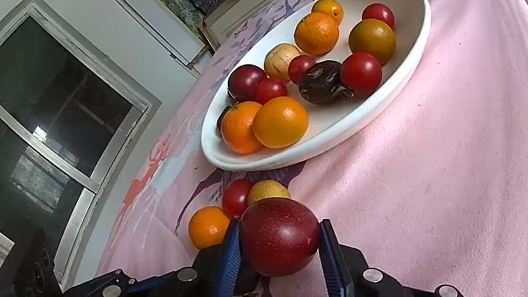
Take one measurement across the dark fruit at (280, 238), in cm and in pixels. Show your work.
Real span ≈ 3.6 cm
Endpoints: (280, 197), (280, 276)
Apparent span = 276 - 197 = 79 px
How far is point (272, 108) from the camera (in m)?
0.180
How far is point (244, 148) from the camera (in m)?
0.211
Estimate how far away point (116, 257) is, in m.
0.320
